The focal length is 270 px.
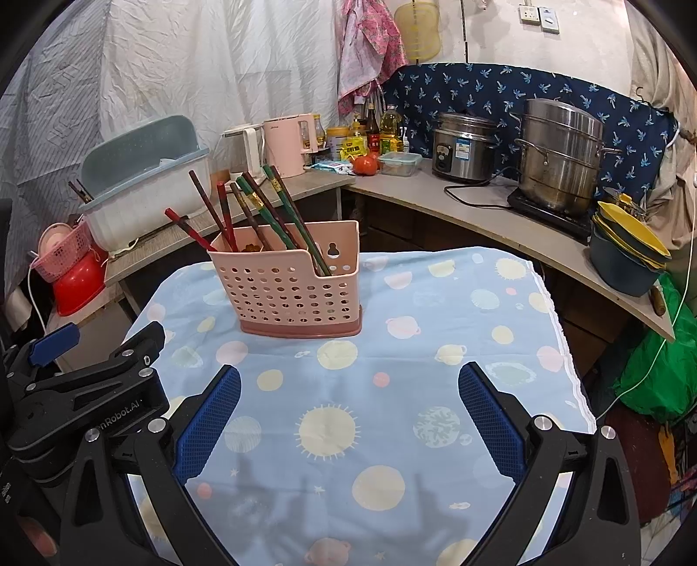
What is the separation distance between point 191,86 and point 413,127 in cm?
107.7

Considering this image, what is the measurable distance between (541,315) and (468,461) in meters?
0.263

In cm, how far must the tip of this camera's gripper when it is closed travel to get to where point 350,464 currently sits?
17.4

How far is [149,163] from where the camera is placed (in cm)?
62.5

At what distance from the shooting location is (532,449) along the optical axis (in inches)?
2.14

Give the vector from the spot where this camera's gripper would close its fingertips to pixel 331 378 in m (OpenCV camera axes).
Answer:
(-0.024, 0.069, 0.192)

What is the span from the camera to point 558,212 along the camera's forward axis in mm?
586

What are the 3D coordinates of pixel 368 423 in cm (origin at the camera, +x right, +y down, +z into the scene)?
(2.0, 14.2, 27.1)

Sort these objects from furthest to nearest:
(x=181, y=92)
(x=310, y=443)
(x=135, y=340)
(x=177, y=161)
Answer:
1. (x=181, y=92)
2. (x=177, y=161)
3. (x=310, y=443)
4. (x=135, y=340)

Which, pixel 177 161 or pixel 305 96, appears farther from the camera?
pixel 305 96

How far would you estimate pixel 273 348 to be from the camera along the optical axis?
36.3 cm

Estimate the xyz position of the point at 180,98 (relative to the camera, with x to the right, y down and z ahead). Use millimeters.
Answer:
(-582, -666, 601)

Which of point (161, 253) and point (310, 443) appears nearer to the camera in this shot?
point (310, 443)

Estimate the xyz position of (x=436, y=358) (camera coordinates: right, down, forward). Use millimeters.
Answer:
(110, 83, 327)

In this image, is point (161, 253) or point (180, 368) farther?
point (161, 253)

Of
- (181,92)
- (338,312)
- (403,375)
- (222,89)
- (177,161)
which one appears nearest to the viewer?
(403,375)

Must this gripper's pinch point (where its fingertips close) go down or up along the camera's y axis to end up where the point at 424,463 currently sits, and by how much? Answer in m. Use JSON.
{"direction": "down", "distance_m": 0.136}

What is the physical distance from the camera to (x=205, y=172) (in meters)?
0.623

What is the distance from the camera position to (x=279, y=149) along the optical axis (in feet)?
2.723

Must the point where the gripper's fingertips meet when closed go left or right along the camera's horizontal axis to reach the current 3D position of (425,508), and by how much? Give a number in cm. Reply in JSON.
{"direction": "right", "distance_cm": 7.0}

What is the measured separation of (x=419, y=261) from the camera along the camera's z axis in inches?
18.79

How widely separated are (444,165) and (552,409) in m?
0.875

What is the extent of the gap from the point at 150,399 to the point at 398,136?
1.271 metres

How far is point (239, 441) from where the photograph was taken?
256 mm

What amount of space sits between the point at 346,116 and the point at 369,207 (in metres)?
0.575

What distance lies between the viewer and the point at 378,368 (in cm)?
32.6

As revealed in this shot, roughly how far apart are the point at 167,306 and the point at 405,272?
455 mm
